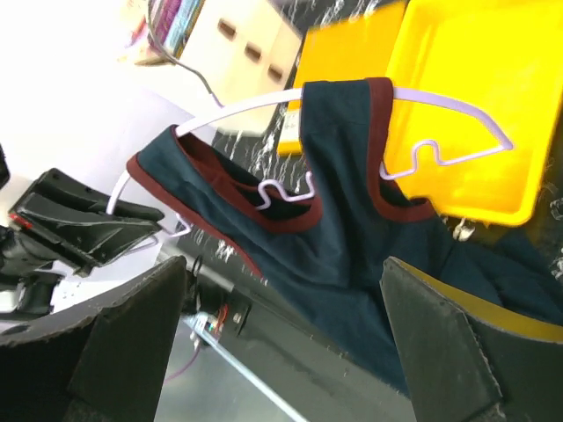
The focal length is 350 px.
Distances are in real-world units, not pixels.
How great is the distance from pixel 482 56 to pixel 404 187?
0.237 m

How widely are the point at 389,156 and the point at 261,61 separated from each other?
382mm

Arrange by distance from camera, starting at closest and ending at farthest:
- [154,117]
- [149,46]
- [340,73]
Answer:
[149,46], [340,73], [154,117]

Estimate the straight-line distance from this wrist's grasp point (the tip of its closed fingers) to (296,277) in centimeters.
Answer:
21.9

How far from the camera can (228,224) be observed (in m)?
0.327

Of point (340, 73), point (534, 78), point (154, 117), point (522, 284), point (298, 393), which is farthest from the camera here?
point (154, 117)

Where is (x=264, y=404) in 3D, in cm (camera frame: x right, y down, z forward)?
(-3.6, 33.4, 60.0)

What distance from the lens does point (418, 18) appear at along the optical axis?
1.924ft

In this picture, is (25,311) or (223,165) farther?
(25,311)

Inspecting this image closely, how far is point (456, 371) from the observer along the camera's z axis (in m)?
0.080

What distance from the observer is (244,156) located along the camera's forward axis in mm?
851

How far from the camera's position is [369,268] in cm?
36.9

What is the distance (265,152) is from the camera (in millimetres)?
808

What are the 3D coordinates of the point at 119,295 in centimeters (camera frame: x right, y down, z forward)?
(-4.6, 2.3, 9.5)

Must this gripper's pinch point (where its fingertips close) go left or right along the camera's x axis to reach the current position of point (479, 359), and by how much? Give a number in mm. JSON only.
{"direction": "right", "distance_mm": 42}

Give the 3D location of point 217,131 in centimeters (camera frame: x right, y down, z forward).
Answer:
(-18.9, -23.5, 96.8)

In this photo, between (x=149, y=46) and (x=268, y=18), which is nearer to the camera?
(x=149, y=46)

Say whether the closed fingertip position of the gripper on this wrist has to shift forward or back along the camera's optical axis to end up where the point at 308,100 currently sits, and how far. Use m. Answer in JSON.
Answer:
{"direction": "forward", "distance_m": 0.096}

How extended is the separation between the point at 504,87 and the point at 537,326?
55.1 cm

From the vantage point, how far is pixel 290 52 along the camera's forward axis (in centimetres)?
82.2

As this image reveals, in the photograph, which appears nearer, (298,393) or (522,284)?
(522,284)

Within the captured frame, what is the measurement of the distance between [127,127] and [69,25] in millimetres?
231

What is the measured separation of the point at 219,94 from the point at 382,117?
1.790ft

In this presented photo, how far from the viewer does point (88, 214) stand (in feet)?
1.099

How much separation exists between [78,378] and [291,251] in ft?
0.876

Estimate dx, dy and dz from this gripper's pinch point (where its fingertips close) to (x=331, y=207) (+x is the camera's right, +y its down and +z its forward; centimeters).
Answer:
(4.2, -2.5, 15.1)

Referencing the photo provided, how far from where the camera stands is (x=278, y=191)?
320mm
